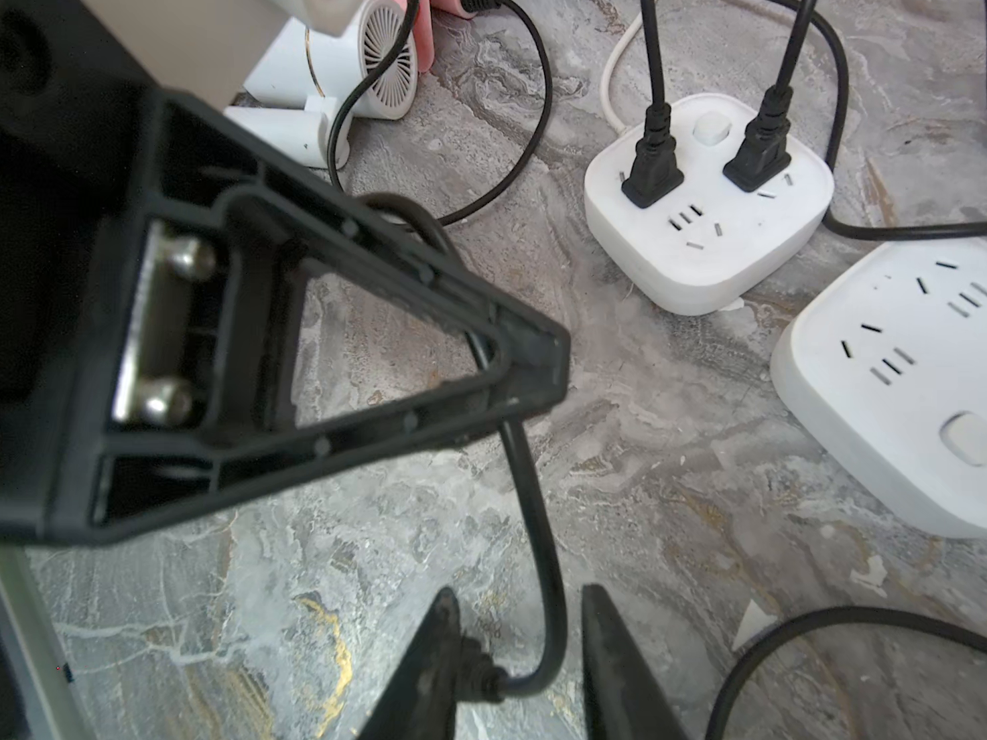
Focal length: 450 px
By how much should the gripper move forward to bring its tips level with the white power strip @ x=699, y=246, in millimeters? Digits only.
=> 144
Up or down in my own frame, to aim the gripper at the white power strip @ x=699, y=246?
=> up
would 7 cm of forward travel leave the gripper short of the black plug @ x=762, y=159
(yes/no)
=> Yes.
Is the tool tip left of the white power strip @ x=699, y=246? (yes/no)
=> Yes.
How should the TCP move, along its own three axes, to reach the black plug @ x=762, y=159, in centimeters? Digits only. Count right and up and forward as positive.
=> (10.5, 7.2, 15.6)
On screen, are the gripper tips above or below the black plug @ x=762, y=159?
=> Below.
